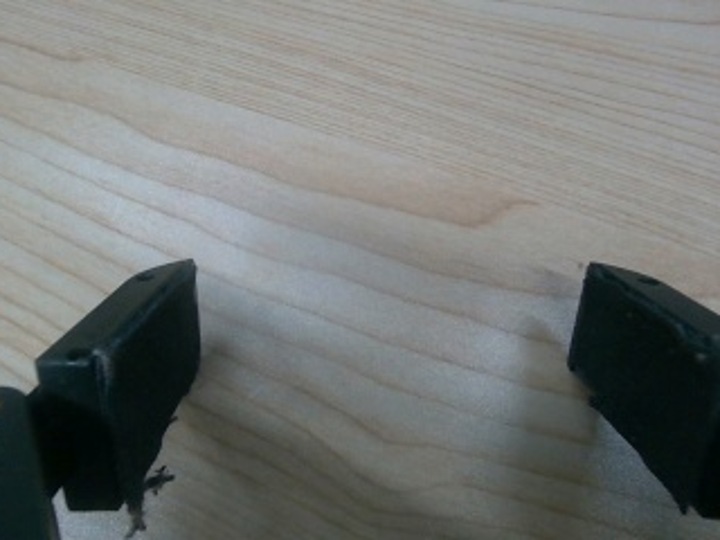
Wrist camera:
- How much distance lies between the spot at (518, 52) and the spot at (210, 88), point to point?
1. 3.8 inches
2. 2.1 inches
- 1
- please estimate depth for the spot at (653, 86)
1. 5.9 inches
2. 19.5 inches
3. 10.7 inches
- 1
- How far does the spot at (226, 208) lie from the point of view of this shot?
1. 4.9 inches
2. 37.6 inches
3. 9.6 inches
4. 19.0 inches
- 1
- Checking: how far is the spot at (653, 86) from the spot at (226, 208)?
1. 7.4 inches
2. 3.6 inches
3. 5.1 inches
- 3
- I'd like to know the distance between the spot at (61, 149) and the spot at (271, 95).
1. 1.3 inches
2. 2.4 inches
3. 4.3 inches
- 2
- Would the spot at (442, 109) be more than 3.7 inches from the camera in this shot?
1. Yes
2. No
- 1
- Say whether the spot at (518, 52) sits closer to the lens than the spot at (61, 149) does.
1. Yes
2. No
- 2
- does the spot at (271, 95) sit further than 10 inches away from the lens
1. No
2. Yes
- 1
